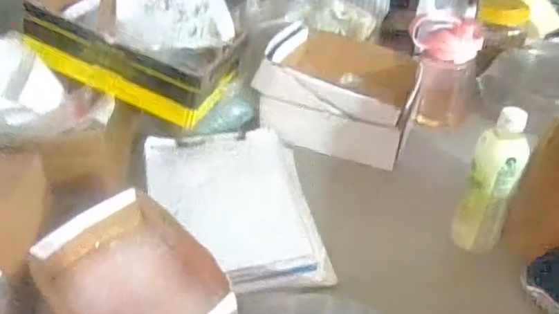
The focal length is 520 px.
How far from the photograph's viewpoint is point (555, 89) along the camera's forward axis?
0.934m

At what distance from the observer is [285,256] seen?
704 millimetres

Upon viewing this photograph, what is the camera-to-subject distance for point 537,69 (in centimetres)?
95.4

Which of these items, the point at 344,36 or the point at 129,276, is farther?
the point at 344,36

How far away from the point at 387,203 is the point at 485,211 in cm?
21.4

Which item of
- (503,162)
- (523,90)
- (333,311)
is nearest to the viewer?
(333,311)

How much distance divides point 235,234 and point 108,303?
0.189 metres

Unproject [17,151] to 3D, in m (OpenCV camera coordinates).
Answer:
(-0.332, -0.007, 0.662)

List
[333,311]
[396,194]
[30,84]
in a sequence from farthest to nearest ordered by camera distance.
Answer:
1. [396,194]
2. [30,84]
3. [333,311]

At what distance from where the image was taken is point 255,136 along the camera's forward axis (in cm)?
88.4

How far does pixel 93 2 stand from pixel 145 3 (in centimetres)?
8.8

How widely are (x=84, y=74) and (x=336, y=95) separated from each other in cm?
39.9

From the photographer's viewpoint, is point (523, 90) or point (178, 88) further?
point (523, 90)

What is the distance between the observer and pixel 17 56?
82.7 centimetres

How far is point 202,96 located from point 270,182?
17.7cm

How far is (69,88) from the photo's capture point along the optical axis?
0.824 metres

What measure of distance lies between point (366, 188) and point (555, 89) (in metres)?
0.395

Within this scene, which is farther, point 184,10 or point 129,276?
point 184,10

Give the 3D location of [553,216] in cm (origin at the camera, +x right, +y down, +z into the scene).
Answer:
(42.0, 9.1, 80.1)

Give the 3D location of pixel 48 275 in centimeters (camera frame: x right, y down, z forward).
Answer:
(-28.6, 14.7, 64.6)

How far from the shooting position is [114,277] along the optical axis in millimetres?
653

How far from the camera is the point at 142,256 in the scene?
0.671 metres

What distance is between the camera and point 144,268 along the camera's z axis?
0.662m
